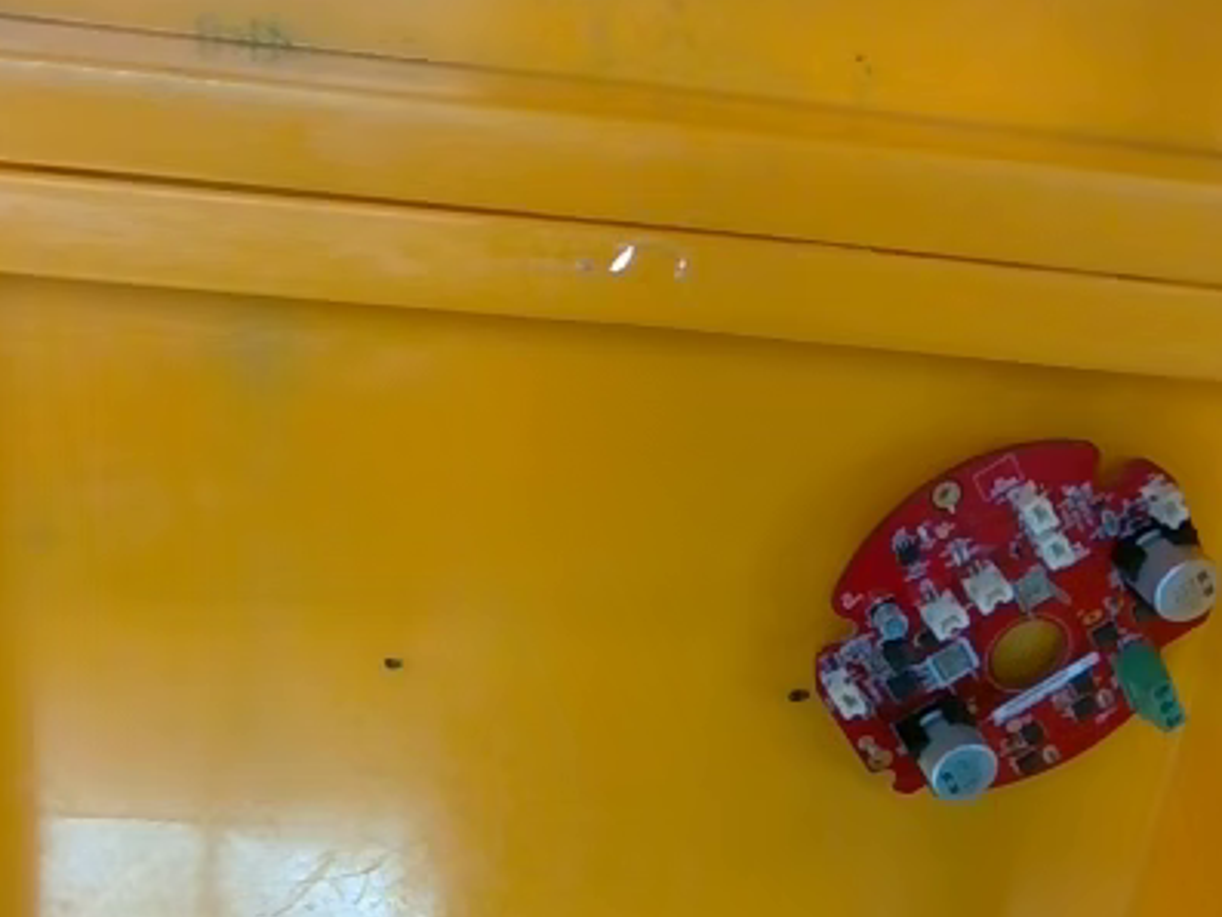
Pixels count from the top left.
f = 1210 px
**Question:** In the real world, how wide is the circuit board (inches)?
**Answer:** 3.5 in.

**Question:** between the circuit board and the glossy yellow bin which is further from camera
**Answer:** The circuit board.

